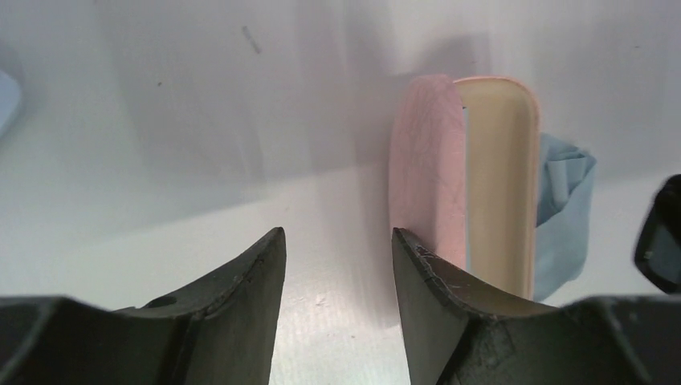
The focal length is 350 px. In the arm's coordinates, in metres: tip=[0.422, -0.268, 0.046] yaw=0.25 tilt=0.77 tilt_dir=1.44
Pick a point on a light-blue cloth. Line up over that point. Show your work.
Light-blue cloth: at (566, 162)
Spot straight below the gripper: (317, 217)
Offset right in the image ~ 0.164 m
Offset up in the image ~ 0.025 m
Image right, in the arm's axes = (cos(yaw), sin(yaw)) = (cos(0.25), sin(0.25)) = (0.969, 0.247)
Image up, in the arm's axes = (-sin(yaw), cos(yaw)) = (-0.247, 0.969)
Move = offset right * image right + offset up * image up = 0.164 * (0.969, 0.247) + 0.025 * (-0.247, 0.969) = (0.153, 0.065) m
Goal = tip + move = (0.422, -0.268) + (0.153, 0.065) = (0.575, -0.203) m
Length of the move = sqrt(0.153**2 + 0.065**2) = 0.166 m
Already lined up (within 0.02 m)? 0.166 >= 0.02, so no
